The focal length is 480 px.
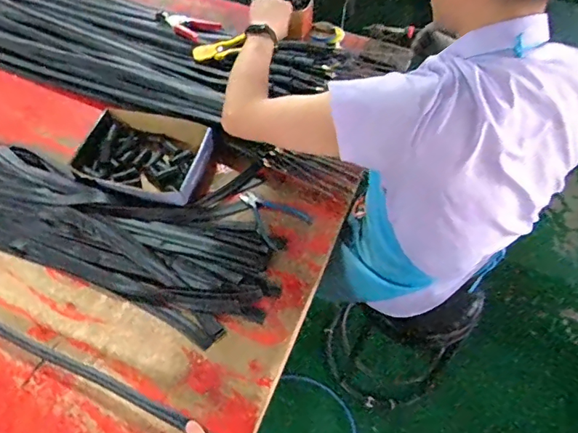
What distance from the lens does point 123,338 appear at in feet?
2.741

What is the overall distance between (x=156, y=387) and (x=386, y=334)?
77.5 cm

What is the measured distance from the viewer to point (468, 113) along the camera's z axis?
667 mm

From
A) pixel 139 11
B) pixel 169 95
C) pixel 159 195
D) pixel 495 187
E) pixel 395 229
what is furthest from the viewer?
pixel 139 11

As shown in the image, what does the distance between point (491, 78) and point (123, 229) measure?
2.250 ft

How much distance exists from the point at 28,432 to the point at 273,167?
64.7 cm

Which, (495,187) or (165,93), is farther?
(165,93)

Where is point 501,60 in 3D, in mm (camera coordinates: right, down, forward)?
(278, -205, 640)

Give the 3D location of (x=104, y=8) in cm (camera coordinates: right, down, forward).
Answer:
(-50.7, -57.1, 129.7)

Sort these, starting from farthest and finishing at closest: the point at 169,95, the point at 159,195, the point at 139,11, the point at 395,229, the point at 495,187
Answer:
the point at 139,11 → the point at 169,95 → the point at 159,195 → the point at 395,229 → the point at 495,187

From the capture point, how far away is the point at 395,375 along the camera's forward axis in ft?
4.658

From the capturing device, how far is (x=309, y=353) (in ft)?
4.801

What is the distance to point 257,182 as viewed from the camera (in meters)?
1.014

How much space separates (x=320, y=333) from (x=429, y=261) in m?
0.687

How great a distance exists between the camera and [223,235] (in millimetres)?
931

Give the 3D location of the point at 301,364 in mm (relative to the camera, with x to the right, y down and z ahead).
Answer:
(37, 454, 1474)

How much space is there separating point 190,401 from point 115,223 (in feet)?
1.229

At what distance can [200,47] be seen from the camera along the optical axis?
3.904 feet

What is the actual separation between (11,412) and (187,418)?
0.975 ft

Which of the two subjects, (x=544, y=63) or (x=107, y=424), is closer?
(x=544, y=63)

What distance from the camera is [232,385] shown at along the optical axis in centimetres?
79.6

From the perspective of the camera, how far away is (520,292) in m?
1.595
